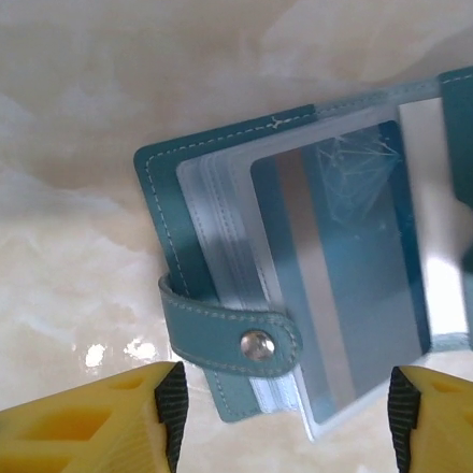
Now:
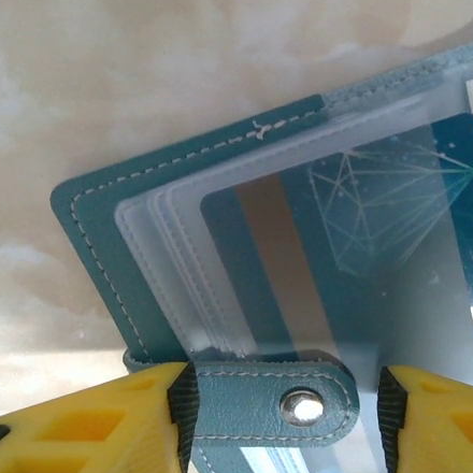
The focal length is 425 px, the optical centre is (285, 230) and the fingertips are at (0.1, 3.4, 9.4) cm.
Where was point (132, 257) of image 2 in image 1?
[185, 203]
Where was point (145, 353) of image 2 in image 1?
[184, 283]
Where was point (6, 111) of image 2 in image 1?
[108, 103]
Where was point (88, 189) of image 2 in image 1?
[159, 153]
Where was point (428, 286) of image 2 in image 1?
[379, 231]
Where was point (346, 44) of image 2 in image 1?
[327, 78]
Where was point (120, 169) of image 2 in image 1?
[182, 141]
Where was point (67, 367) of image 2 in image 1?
[119, 293]
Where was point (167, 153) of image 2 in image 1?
[214, 133]
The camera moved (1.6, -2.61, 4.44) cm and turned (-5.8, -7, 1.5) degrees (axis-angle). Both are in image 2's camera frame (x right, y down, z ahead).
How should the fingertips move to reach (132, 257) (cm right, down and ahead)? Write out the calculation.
Same point in image 1: (185, 203)
Lens distortion: small
Corrected for the turn = (185, 203) rotated by (5.8, 7, -1.5) degrees = (237, 162)
Shift in x = 237 - 132 = 105 px
Pixels from centre = 237 - 285 = -48 px
Depth = (focal length × move right - pixels from centre × move ahead) / shift = (425 × 1.6 - (-48) × 4.44) / 105 = (680 - (-213.12)) / 105 = 893.12 / 105 = 8.5 cm
Right of the camera = (x - centre x) × depth / focal length = (132 - 285) × 8.5 / 425 = -3.1 cm
Down from the camera = (y - centre y) × depth / focal length = (257 - 230) × 8.5 / 425 = 0.5 cm
Offset = (right, down, depth) - fingertips = (-3.1, 0.5, 8.5) - (0.1, 3.4, 9.4) = (-3.2, -2.9, -0.9) cm
Between the fingers? no
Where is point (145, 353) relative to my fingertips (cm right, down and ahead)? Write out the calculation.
Same point in image 1: (184, 283)
Lens distortion: small
Corrected for the turn = (184, 283) rotated by (5.8, 7, -1.5) degrees = (239, 241)
Shift in y = 241 - 353 = -112 px
Pixels from centre = 241 - 230 = 11 px
Depth = (focal length × move down - pixels from centre × move ahead) / shift = (425 × (-2.61) - 11 × 4.44) / (-112) = (-1109.25 - 48.84) / (-112) = -1158.09 / (-112) = 10.3 cm
Right of the camera = (x - centre x) × depth / focal length = (145 - 285) × 10.3 / 425 = -3.4 cm
Down from the camera = (y - centre y) × depth / focal length = (353 - 230) × 10.3 / 425 = 3.0 cm
Offset = (right, down, depth) - fingertips = (-3.4, 3.0, 10.3) - (0.1, 3.4, 9.4) = (-3.5, -0.4, 0.9) cm
Between the fingers? maybe
